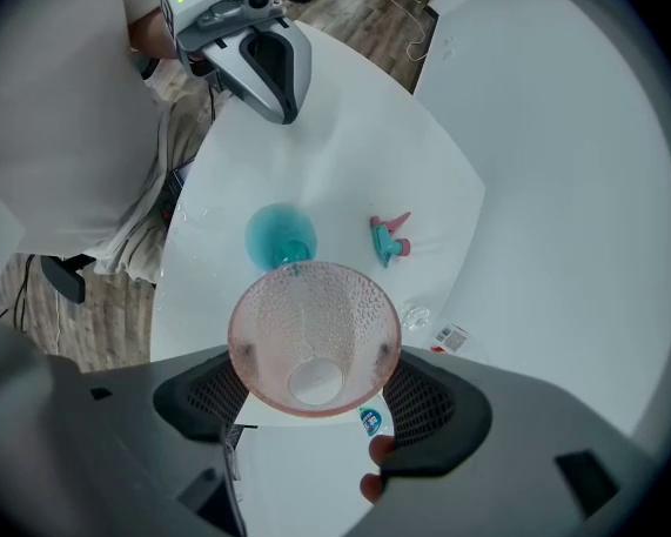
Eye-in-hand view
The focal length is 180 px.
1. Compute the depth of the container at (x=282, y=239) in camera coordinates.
approx. 114 mm
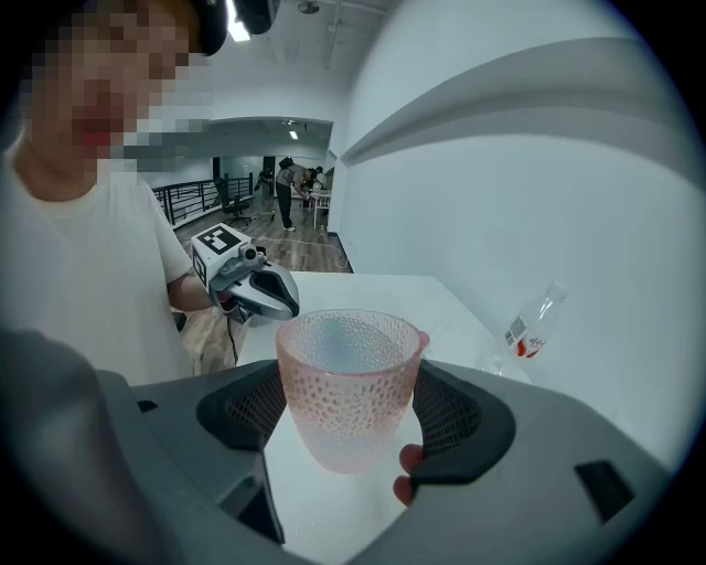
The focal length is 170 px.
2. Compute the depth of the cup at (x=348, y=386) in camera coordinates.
approx. 62 mm
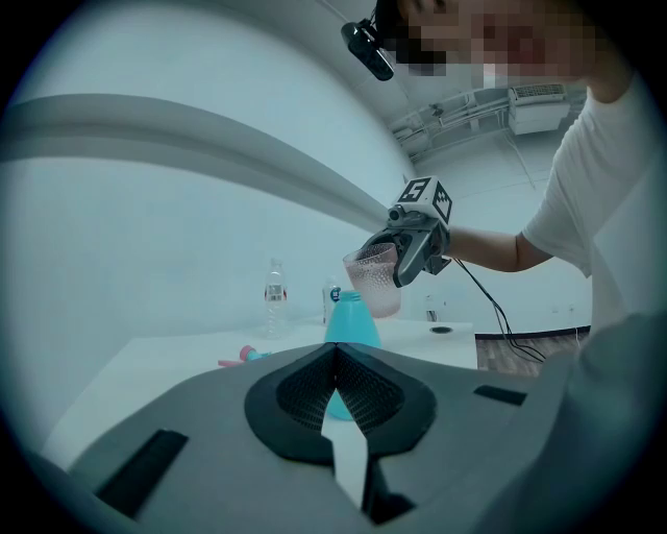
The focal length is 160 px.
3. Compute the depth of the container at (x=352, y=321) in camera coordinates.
approx. 158 mm
